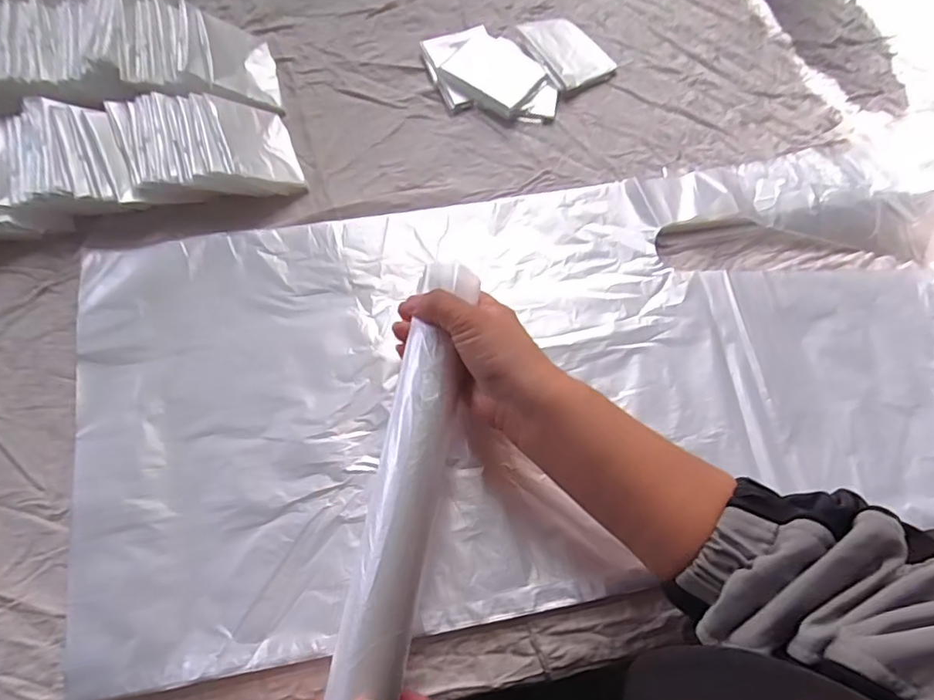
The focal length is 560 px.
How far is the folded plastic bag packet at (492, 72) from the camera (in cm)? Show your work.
Edges: (460, 47), (529, 101)
Real size ≈ 8.0 cm
Size in the image = √((529 - 460)² + (101 - 47)²) = 88 px
Depth = focal length × real size / size in the image = 560 × 8.0 / 88 = 50.9 cm
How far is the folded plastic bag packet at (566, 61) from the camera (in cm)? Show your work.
Edges: (540, 20), (590, 86)
Real size ≈ 7.8 cm
Size in the image = √((590 - 540)² + (86 - 20)²) = 83 px
Depth = focal length × real size / size in the image = 560 × 7.8 / 83 = 52.6 cm
